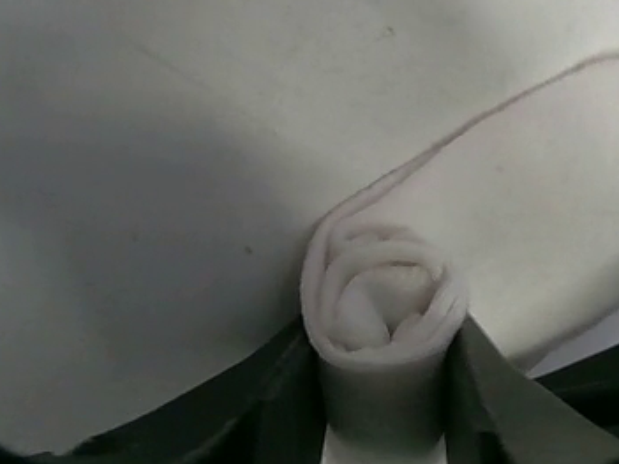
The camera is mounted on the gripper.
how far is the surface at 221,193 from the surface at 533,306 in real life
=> My estimate is 10 cm.
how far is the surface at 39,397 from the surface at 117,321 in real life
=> My estimate is 2 cm.
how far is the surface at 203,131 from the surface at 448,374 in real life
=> My estimate is 6 cm.
